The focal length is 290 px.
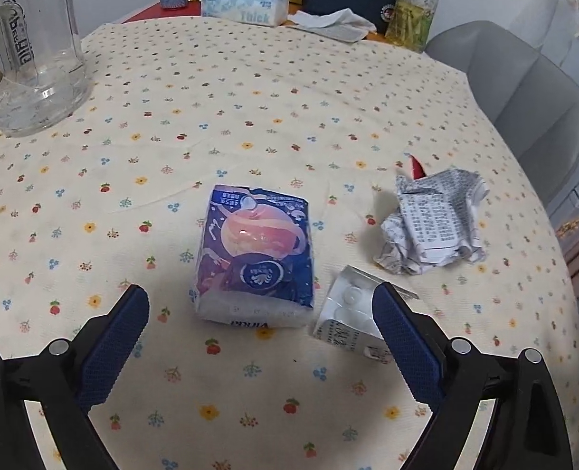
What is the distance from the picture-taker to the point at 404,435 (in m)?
0.12

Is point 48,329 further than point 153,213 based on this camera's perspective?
No

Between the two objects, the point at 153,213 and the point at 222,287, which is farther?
the point at 153,213

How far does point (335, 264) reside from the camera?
0.17 metres

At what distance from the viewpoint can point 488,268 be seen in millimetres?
185

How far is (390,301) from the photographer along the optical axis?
0.336 ft

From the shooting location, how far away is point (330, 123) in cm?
24.5

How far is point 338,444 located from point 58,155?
0.27 meters

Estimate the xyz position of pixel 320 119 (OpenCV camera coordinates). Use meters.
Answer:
(0.030, -0.103, 0.247)

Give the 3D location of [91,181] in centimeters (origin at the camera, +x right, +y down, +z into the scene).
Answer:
(-13.6, -3.5, 16.6)

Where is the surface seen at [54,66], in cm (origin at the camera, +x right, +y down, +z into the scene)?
(-21.0, -14.9, 16.6)

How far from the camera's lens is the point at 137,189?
0.17m

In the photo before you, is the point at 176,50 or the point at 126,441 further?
the point at 176,50

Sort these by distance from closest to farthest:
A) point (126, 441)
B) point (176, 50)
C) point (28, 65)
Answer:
point (126, 441), point (28, 65), point (176, 50)

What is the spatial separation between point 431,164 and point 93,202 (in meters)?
0.28

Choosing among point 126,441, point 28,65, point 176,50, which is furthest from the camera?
point 176,50

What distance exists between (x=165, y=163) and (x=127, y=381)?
14.4cm

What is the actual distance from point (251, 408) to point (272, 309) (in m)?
0.05

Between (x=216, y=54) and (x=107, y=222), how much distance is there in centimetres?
25.8

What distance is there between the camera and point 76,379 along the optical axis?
5.5cm

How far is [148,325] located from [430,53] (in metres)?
0.79

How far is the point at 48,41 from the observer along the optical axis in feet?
0.47

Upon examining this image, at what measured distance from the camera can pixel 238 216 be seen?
15.0 cm
